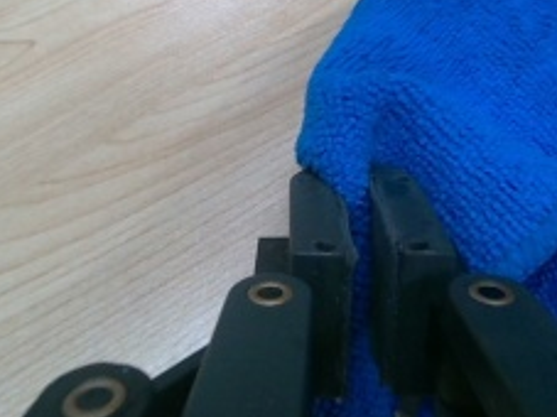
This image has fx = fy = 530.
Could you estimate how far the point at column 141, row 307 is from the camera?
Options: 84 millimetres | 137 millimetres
137 millimetres
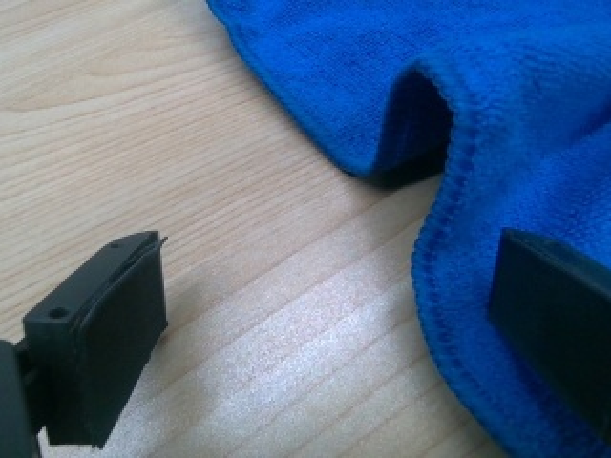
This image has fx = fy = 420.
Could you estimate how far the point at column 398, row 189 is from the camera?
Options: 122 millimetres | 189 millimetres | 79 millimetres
122 millimetres
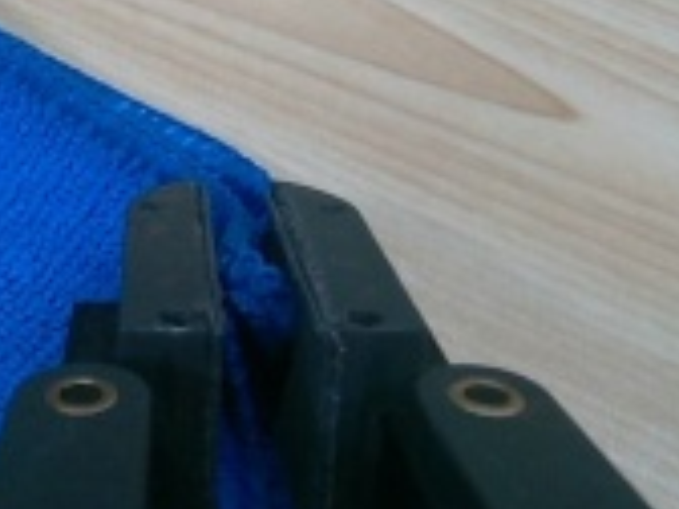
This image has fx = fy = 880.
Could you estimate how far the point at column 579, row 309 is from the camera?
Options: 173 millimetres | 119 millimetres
119 millimetres
